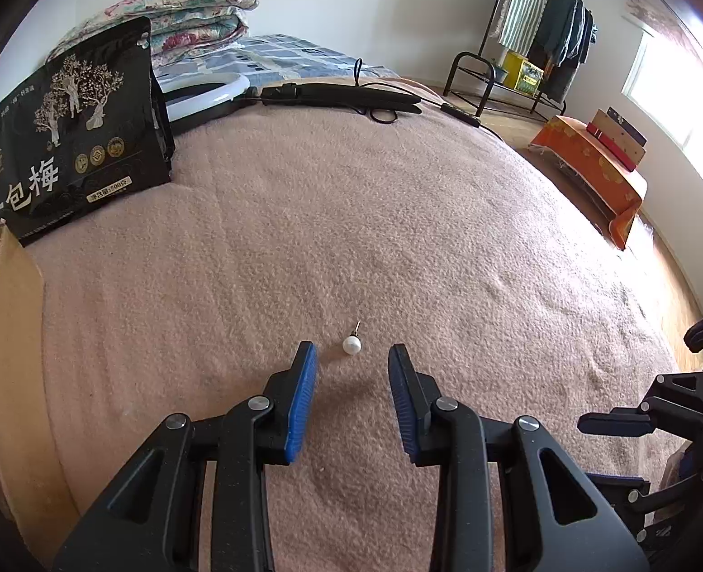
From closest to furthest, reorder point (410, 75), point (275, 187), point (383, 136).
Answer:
1. point (275, 187)
2. point (383, 136)
3. point (410, 75)

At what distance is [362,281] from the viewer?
160 mm

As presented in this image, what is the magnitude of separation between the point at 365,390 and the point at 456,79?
7.554 ft

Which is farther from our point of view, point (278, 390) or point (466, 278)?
point (466, 278)

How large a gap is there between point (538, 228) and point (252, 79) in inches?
20.68

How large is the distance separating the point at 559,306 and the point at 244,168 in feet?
0.916

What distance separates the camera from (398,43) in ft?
4.081

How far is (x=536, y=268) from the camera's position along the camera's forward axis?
0.193 m

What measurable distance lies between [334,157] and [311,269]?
12.7 centimetres

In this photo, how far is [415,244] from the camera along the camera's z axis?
18.2 centimetres

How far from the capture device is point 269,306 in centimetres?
14.2

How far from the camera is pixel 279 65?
18.07 inches

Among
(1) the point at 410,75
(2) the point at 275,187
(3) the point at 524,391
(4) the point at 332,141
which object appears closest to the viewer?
(3) the point at 524,391

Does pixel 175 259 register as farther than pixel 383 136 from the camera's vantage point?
No

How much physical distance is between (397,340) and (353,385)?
0.034 metres

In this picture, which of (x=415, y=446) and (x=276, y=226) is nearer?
(x=415, y=446)

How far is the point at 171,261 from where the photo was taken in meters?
0.146

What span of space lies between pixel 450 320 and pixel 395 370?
2.60 inches

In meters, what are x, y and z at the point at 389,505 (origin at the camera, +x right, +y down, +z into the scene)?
(0.017, 0.098, 0.095)

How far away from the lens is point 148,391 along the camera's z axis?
10.4 centimetres

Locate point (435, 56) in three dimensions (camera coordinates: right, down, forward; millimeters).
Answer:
(605, -1618, 1414)

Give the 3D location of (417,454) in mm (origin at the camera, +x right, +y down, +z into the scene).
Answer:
(17, 44, 62)

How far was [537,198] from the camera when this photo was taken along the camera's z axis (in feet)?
0.850
